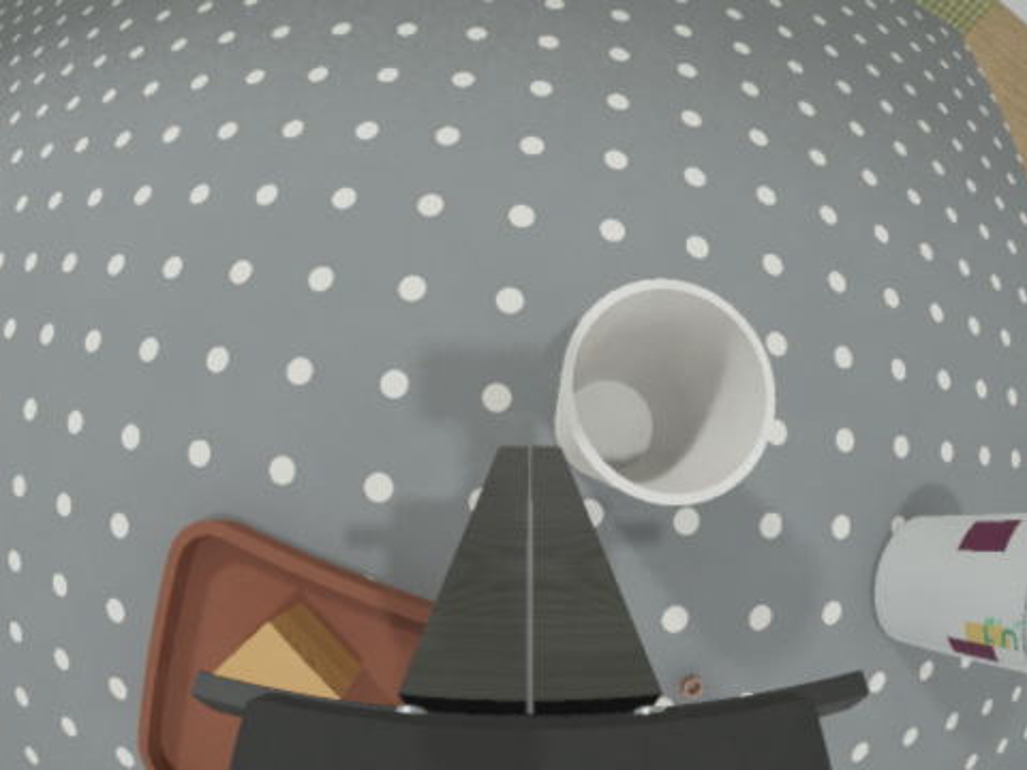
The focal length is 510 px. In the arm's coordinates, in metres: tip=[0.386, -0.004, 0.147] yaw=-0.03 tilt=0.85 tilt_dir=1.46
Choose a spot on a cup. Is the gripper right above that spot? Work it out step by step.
Cup: pixel (664, 394)
Spot straight below the gripper: (511, 469)
Error right in the image ≈ 0.063 m
Error up in the image ≈ 0.029 m
Image right, in the arm's axes = (cos(yaw), sin(yaw)) = (cos(-0.03), sin(-0.03)) = (1.000, -0.030)
Image up, in the arm's axes = (-sin(yaw), cos(yaw)) = (0.030, 1.000)
Move = error right * image right + error up * image up = 0.063 * (1.000, -0.030) + 0.029 * (0.030, 1.000) = (0.064, 0.027) m
New position = tip + move = (0.386, -0.004) + (0.064, 0.027) = (0.450, 0.023) m
Length of the move = sqrt(0.064^2 + 0.027^2) = 0.069 m
Lined up (within 0.02 m)? 0.069 >= 0.02, so no
